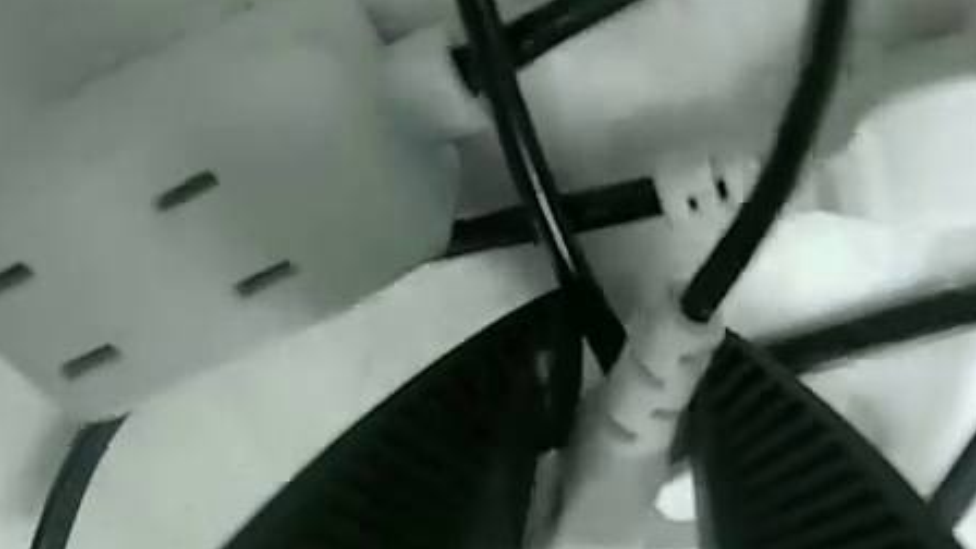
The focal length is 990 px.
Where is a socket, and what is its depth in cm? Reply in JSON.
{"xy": [181, 225], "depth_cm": 10.0}
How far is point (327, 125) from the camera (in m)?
0.10
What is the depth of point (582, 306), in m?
0.11
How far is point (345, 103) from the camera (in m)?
0.10
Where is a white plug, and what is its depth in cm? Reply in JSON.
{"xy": [598, 521], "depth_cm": 11.3}
